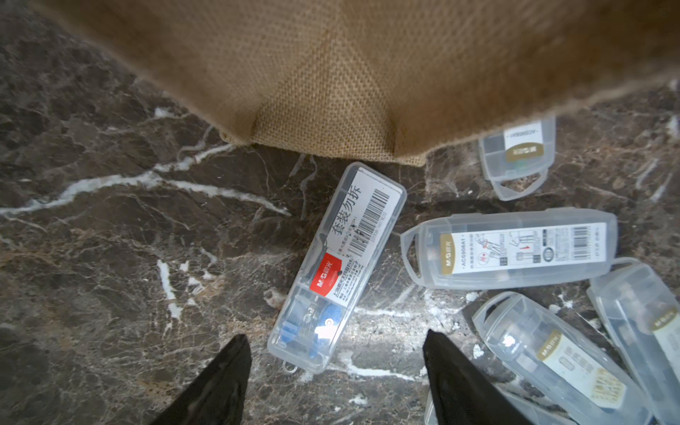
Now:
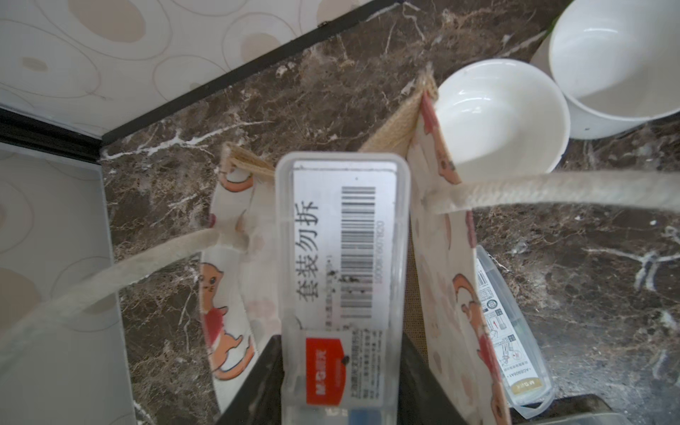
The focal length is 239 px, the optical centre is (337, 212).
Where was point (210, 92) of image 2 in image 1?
out of view
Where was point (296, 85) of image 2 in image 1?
out of view
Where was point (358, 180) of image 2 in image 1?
moved
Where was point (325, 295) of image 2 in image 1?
moved
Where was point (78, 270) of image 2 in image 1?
out of view
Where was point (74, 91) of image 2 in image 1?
out of view
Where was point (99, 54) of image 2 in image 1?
out of view
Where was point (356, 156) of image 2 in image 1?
moved
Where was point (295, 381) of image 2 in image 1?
moved
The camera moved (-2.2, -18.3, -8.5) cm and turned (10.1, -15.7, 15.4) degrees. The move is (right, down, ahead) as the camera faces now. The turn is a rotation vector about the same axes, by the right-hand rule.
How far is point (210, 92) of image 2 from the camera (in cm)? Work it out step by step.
Match in image 1: out of view, so can't triangulate
Depth ~ 32.7 cm
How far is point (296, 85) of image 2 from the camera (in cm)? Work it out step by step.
Match in image 1: out of view, so can't triangulate
Depth ~ 29.3 cm
